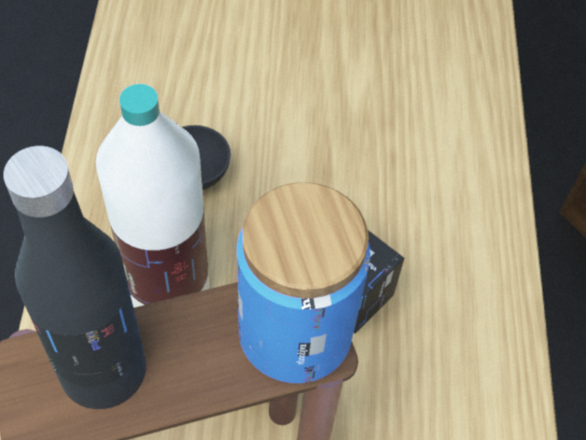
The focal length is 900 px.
- the spot at pixel <529, 331> to the bottle at pixel <154, 200> depth separation: 0.210 meters.
- more distant: the jar at pixel <300, 280> or the spot at pixel <174, 262>: The spot at pixel <174, 262>.
- camera range to the spot at pixel <312, 401>: 0.642 meters.
- point-to-point distance the spot at pixel <228, 149>–the spot at pixel <529, 331>: 0.384 meters.
